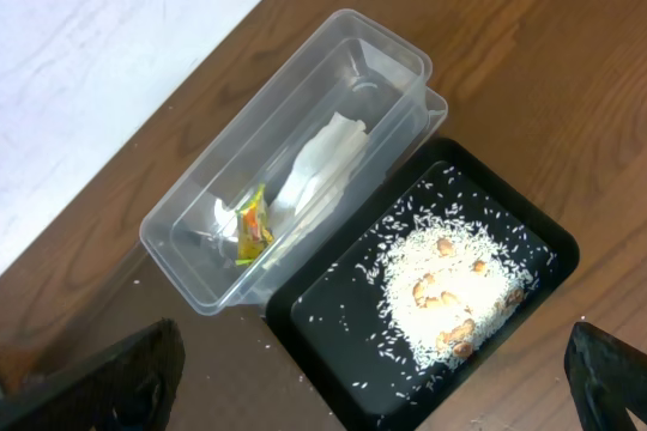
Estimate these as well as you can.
How far do the fingertips need to slide left or right to match up with the black tray at pixel (x=328, y=292)?
[a] right 1.8 inches
[b] left 1.8 inches
b

Forward distance along the tool axis, fingertips to the black tray at pixel (x=328, y=292)?
[a] 20.2 inches
[b] 11.1 inches
b

